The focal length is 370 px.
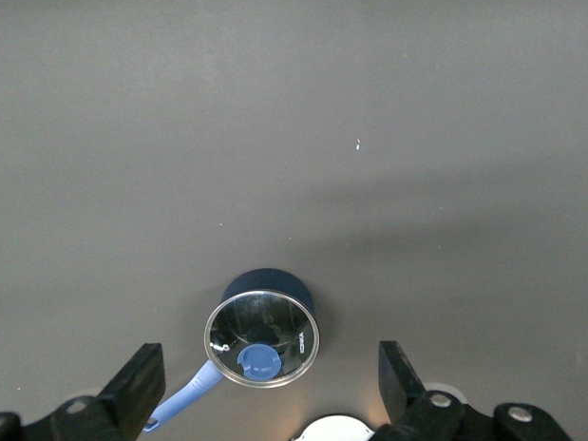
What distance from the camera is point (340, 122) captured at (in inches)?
20.80

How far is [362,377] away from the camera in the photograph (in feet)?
2.186

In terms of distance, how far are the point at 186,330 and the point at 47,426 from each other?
56.5cm

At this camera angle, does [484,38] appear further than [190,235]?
No

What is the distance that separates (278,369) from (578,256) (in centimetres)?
51.2

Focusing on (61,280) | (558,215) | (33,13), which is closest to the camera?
(33,13)

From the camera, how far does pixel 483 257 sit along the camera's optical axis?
59.0cm

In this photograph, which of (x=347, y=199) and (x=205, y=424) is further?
(x=205, y=424)

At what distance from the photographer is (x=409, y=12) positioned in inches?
19.02

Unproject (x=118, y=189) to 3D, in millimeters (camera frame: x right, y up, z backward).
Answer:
(-268, 47, -561)

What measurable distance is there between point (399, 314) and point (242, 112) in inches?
16.31

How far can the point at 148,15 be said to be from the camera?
1.601ft

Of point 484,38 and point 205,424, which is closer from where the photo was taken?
point 484,38

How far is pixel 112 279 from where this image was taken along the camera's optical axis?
609mm

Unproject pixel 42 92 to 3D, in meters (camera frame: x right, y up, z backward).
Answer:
(-0.355, 0.180, -0.519)

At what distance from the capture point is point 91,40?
0.498m

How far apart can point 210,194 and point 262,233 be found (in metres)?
0.100

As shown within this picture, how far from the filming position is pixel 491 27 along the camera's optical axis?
487mm

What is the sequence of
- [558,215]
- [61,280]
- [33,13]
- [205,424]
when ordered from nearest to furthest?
[33,13], [558,215], [61,280], [205,424]

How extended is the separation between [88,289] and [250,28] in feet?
1.594

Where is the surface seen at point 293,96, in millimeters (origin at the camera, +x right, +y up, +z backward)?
(-1, 174, -518)

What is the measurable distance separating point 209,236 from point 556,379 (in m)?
0.674

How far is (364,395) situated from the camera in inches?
26.74
